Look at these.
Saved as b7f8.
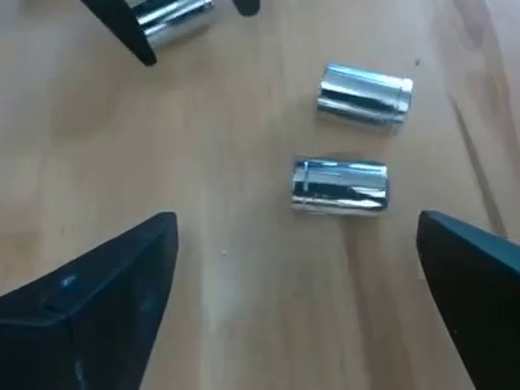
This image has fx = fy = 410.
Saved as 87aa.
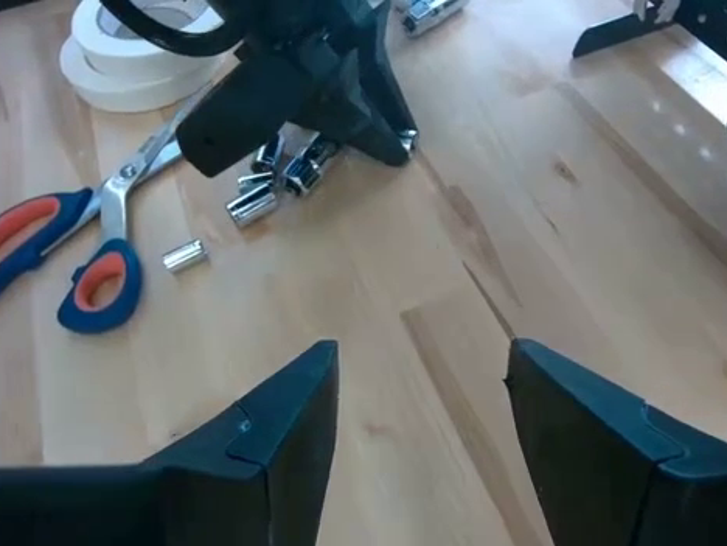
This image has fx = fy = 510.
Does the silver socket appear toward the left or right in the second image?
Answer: Left
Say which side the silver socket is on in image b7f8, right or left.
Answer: Right
